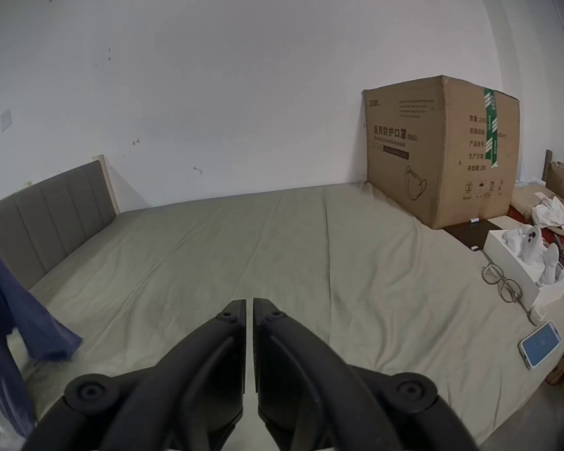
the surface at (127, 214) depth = 1.08 m
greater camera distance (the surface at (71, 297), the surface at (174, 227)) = the surface at (174, 227)
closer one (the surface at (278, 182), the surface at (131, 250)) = the surface at (131, 250)
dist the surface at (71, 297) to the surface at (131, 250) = 0.30 m
